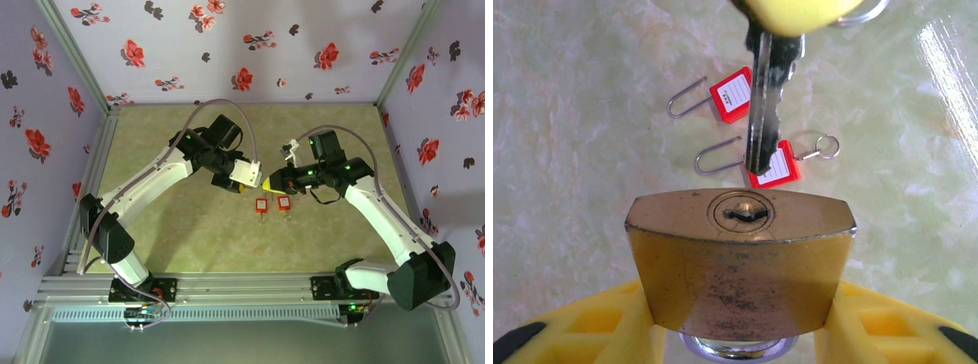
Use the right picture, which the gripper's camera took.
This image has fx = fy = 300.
Query: teleop here, will the padlock located at (739, 265) fit between the pads at 2.9 cm open?
Result: no
Query: Give me the depth of the keyhole located at (741, 214). In centimetres, please. No need to be exact.
Result: 6 cm
